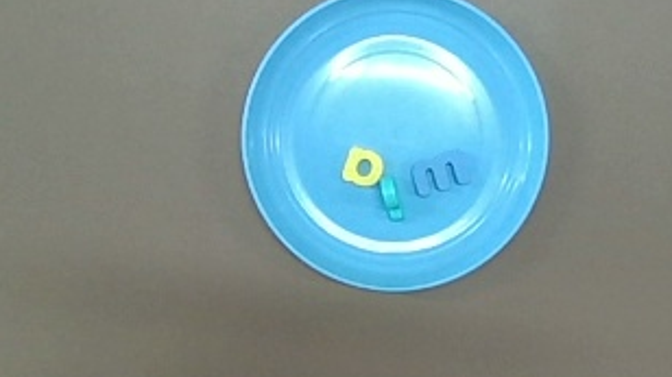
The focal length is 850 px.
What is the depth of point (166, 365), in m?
0.583
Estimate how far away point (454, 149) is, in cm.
56.4
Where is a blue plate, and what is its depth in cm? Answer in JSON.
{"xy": [396, 49], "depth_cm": 55.7}
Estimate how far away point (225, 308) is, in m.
0.579
